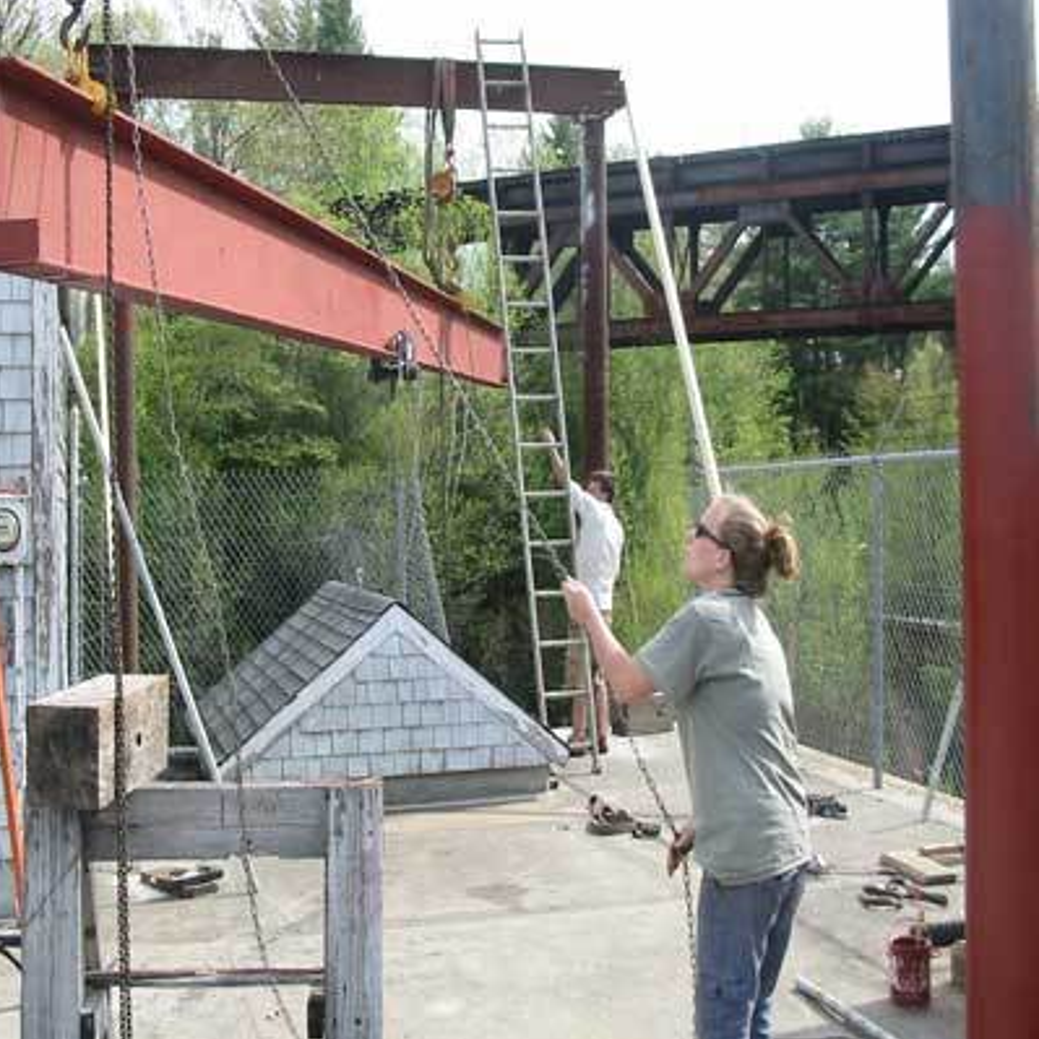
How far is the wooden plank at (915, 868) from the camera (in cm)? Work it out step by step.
Edge pixels: (881, 853), (954, 883)
Physical span ≈ 38.9 cm
Span in the image = √((954 − 881)² + (883 − 853)²) = 79 px
Focal length ≈ 1430 px
Depth = focal length × physical span / span in the image = 1430 × 38.9 / 79 = 704.1 cm
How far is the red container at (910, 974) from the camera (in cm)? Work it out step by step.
Edge pixels: (911, 930), (911, 1009)
Physical span ≈ 29.3 cm
Span in the image = 1009 − 930 = 79 px
Depth = focal length × physical span / span in the image = 1430 × 29.3 / 79 = 530.4 cm
